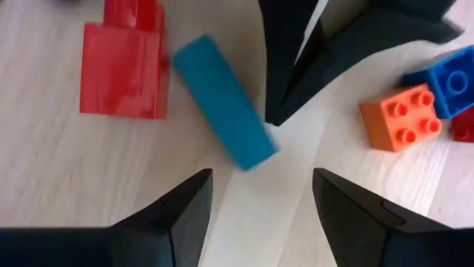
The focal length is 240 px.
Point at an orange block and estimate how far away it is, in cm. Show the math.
Position in the image: (402, 122)
Edge pixels: (394, 95), (410, 146)
Size in the image = √((410 - 394)² + (146 - 95)²) = 53 px
Actual size ≈ 3.0 cm
Depth = focal length × actual size / size in the image = 240 × 3.0 / 53 = 13.6 cm
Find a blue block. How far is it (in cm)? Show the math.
Position in the image: (201, 65)
Edge pixels: (188, 45), (261, 161)
Size in the image = √((261 - 188)² + (161 - 45)²) = 137 px
Actual size ≈ 7.1 cm
Depth = focal length × actual size / size in the image = 240 × 7.1 / 137 = 12.4 cm
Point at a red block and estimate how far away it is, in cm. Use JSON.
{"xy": [126, 59], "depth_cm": 10.1}
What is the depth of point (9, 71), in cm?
12.0
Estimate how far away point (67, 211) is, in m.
0.129
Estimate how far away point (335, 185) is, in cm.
8.4
